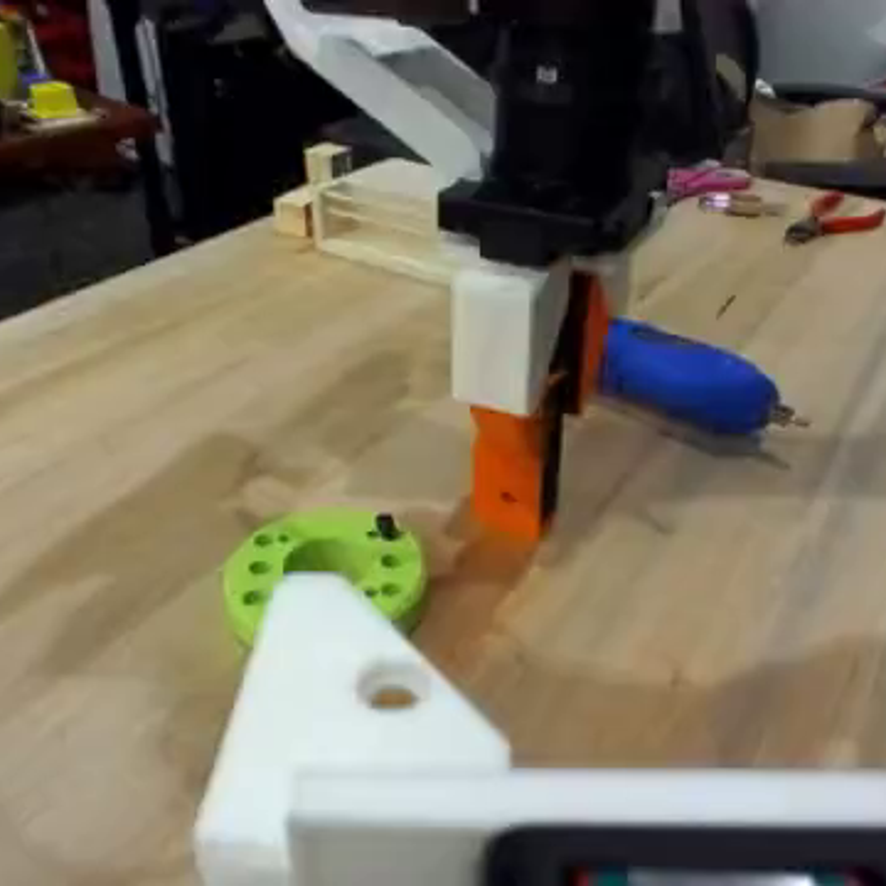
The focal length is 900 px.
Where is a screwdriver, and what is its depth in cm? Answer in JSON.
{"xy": [670, 372], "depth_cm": 52.2}
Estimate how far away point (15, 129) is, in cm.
140.2
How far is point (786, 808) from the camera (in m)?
0.103
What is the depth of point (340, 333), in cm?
62.6
